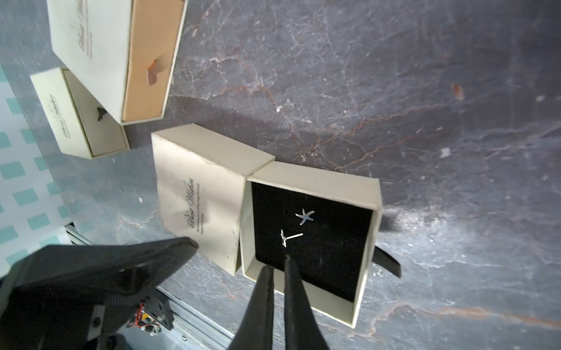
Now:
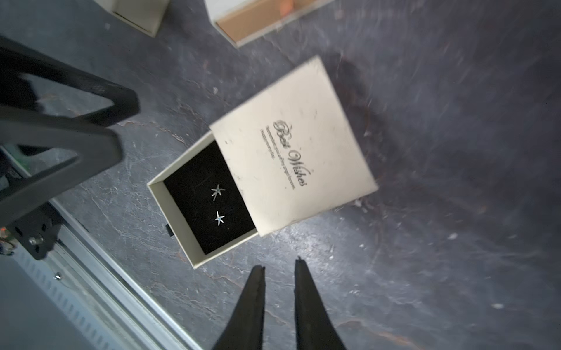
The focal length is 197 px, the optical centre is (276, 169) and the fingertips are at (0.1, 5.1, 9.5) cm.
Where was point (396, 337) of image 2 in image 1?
[464, 310]
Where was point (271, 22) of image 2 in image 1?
[161, 82]
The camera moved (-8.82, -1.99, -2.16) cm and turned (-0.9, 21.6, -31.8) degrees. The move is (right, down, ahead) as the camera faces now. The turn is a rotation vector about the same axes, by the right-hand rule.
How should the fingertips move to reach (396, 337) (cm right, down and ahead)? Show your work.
Match in image 1: (464, 310)
Lens distortion: small
Corrected for the turn = (464, 310) rotated by (0.9, -21.6, 31.8) degrees = (281, 329)
Parallax in x = 281 - 396 = -115 px
Pixels from centre = 281 - 276 = 5 px
Depth = (focal length * move right - pixels from centre * move ahead) / parallax = (197 * (-8.82) - 5 * (-2.16)) / (-115) = (-1737.54 - (-10.8)) / (-115) = -1726.74 / (-115) = 15.0 cm
Right of the camera ≈ 9.2 cm
Down from the camera ≈ 12.0 cm
Offset = (right, down, depth) - fingertips = (9.2, 12.0, 15.0) - (0.1, 5.1, 9.5) = (9.1, 6.9, 5.5) cm
Between the fingers? no
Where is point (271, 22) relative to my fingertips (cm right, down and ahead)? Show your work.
Match in image 1: (161, 82)
Lens distortion: small
Corrected for the turn = (161, 82) rotated by (0.9, -21.6, 31.8) degrees = (128, -35)
Parallax in x = 128 - 271 = -143 px
Pixels from centre = 128 - 276 = -148 px
Depth = (focal length * move right - pixels from centre * move ahead) / parallax = (197 * (-8.82) - (-148) * (-2.16)) / (-143) = (-1737.54 - 319.68) / (-143) = -2057.22 / (-143) = 14.4 cm
Right of the camera ≈ -0.3 cm
Down from the camera ≈ -10.1 cm
Offset = (right, down, depth) - fingertips = (-0.3, -10.1, 14.4) - (0.1, 5.1, 9.5) = (-0.4, -15.2, 4.9) cm
Between the fingers? no
